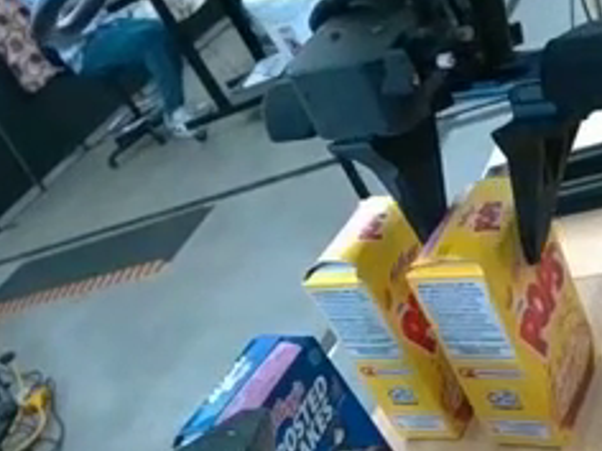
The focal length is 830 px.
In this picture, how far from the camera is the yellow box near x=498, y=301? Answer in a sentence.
That's 0.376 metres.
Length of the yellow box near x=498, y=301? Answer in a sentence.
I'd say 0.130 metres.
